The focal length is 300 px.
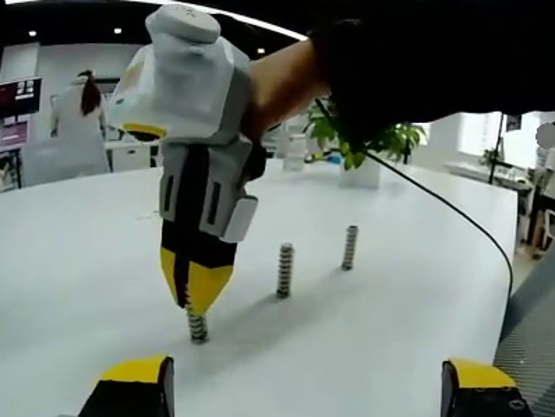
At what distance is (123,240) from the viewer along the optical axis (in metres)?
0.42

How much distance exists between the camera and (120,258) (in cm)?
36.5

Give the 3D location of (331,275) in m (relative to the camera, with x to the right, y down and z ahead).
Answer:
(0.067, 0.084, 0.359)

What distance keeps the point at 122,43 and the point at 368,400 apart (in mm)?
6316

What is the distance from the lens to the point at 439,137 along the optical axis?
422.6 cm

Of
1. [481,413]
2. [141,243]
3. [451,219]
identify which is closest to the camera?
[481,413]

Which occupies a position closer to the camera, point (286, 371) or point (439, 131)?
point (286, 371)

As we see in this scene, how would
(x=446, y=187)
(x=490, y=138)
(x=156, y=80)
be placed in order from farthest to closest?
1. (x=490, y=138)
2. (x=446, y=187)
3. (x=156, y=80)

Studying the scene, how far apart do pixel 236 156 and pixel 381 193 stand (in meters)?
0.78

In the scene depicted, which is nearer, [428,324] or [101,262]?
[428,324]

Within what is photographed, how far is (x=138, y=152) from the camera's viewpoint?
2.77 metres

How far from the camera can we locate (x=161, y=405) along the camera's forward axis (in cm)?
6.5

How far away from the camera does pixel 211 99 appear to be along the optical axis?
0.15 meters

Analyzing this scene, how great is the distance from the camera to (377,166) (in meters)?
0.93

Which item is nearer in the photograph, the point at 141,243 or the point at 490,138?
the point at 141,243

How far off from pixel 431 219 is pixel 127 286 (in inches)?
25.10

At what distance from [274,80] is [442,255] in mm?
400

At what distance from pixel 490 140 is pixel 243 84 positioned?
5.07m

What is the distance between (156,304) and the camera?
10.84 inches

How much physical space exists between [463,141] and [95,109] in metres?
4.96

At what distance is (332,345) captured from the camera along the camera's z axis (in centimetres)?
23.3

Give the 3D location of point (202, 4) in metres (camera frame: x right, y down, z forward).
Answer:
(-1.136, -2.855, 3.342)

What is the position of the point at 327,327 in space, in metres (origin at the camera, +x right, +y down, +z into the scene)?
(0.045, 0.111, 0.259)
